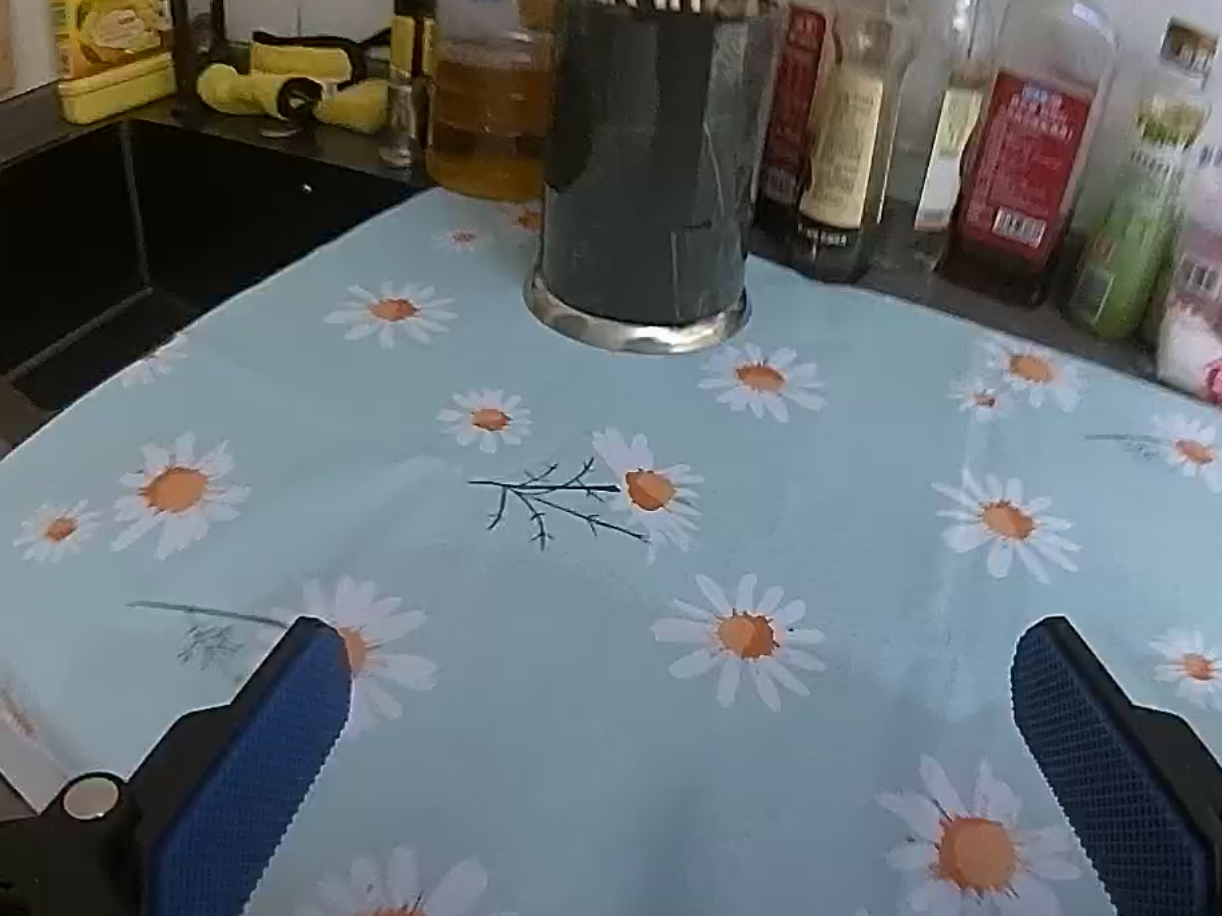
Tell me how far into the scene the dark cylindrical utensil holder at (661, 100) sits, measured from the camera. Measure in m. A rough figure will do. 0.33
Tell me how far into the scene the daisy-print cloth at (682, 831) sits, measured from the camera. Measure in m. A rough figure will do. 0.20
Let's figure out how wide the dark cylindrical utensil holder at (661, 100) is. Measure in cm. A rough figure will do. 10
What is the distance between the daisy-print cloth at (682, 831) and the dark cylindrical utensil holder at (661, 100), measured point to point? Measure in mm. 275
